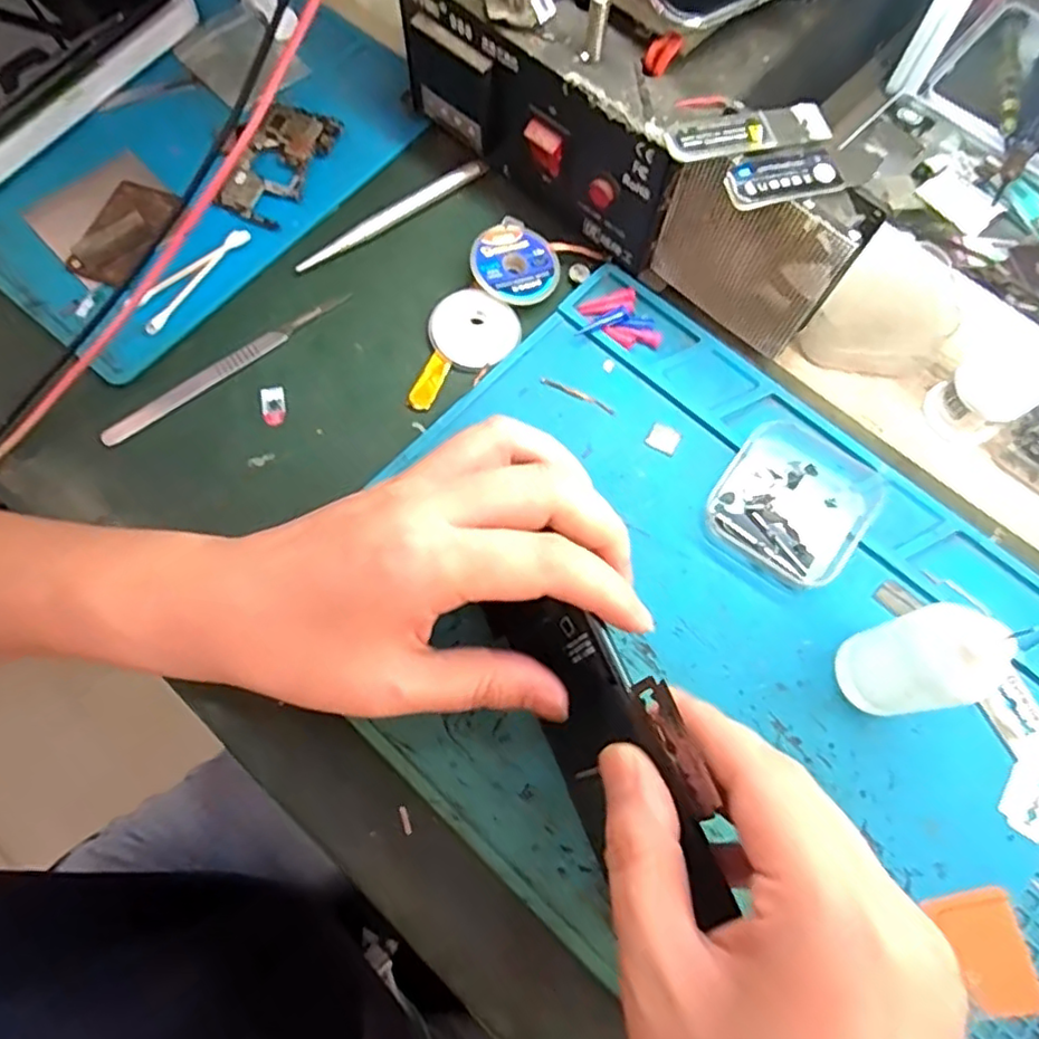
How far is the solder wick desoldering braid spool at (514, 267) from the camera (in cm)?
34.8
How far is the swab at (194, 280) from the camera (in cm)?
35.0
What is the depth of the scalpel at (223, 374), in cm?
33.5
